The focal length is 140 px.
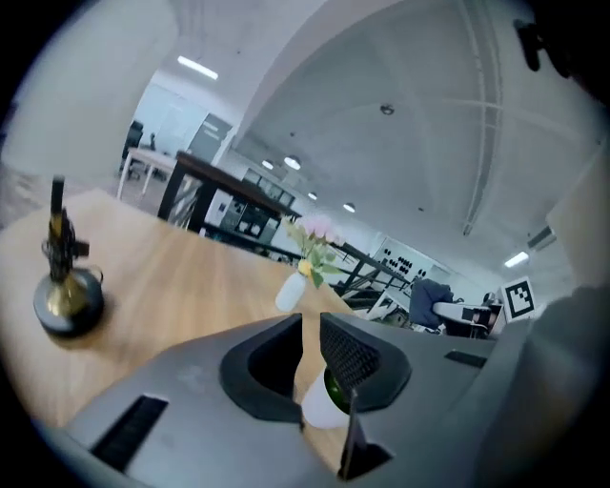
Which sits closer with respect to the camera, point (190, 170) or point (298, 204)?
point (190, 170)

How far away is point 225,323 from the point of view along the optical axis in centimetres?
25.9

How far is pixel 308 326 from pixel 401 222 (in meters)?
5.591

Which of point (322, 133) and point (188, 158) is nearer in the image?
point (188, 158)

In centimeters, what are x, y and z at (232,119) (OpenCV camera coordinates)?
(-219.7, -364.7, 316.2)

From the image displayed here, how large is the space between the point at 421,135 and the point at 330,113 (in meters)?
1.953

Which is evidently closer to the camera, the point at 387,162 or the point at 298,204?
the point at 387,162

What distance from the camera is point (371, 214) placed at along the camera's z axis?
18.564ft

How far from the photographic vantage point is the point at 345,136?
10.050 ft

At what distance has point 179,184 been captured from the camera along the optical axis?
0.455 metres

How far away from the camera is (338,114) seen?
247.2 centimetres

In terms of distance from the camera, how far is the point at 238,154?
5220 millimetres

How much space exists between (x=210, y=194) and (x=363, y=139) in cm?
368.6

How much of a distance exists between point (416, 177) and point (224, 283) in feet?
14.246

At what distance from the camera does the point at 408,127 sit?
184.7 cm

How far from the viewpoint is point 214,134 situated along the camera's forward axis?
316.8cm

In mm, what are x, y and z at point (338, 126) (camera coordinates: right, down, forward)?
(744, -2780, 2812)
